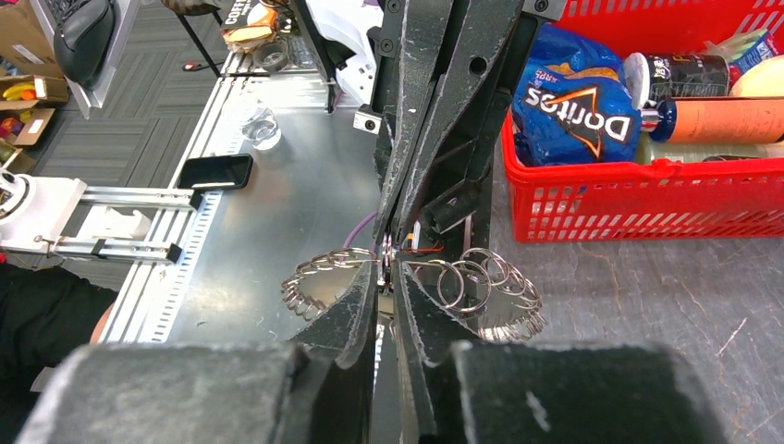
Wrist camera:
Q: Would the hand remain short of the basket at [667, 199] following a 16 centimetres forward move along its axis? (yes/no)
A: yes
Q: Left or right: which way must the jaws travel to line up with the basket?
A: Confirmed: right.
